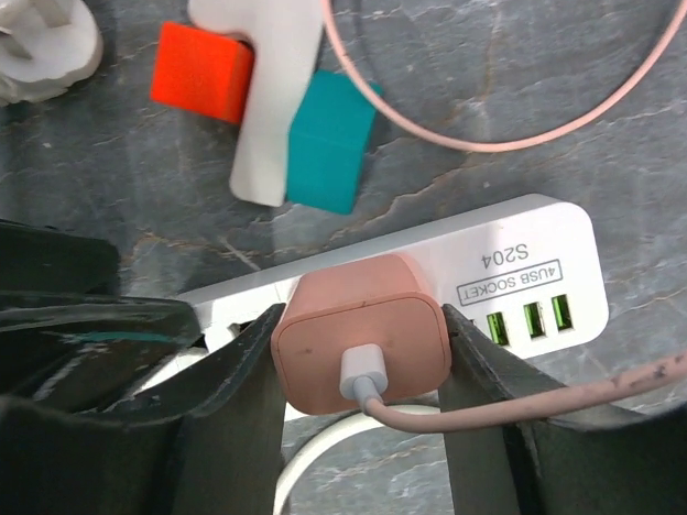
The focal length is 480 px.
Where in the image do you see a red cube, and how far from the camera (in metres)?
(200, 72), 0.155 metres

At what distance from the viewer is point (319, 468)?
0.205 meters

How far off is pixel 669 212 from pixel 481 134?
0.255 feet

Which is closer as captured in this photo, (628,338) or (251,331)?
(251,331)

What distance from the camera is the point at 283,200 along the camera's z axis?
0.181 m

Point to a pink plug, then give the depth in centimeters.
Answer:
(345, 307), 11.3 centimeters

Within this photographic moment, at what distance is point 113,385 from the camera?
0.444 feet

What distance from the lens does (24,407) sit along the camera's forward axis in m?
0.038

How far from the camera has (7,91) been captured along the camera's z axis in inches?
6.53

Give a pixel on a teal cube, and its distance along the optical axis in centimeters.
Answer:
(328, 153), 15.9 centimeters

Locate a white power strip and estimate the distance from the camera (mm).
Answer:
(522, 242), 149 mm

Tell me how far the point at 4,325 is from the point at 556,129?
176 millimetres

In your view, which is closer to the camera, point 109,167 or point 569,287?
point 569,287

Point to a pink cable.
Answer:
(588, 392)

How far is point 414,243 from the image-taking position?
15.4 centimetres

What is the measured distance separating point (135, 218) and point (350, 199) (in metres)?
0.086

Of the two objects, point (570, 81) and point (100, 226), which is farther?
point (100, 226)

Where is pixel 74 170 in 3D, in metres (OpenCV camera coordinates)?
(-0.104, -0.034, 0.190)

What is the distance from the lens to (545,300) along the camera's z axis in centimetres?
15.1

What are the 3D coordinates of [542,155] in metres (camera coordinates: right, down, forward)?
(0.074, -0.038, 0.173)

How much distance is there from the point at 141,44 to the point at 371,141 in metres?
0.092

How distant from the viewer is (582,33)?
0.539 feet
